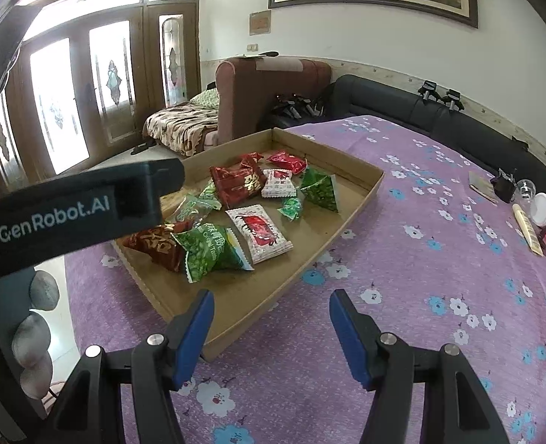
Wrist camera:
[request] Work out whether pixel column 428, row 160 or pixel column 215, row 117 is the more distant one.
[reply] pixel column 215, row 117
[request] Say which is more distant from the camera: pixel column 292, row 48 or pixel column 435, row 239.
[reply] pixel column 292, row 48
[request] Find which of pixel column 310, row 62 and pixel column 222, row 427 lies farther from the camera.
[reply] pixel column 310, row 62
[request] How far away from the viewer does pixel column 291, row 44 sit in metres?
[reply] roughly 1.72 metres
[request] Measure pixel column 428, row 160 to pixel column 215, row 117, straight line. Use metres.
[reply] roughly 1.82 metres
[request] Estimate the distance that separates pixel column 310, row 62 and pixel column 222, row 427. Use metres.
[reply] roughly 1.92 metres
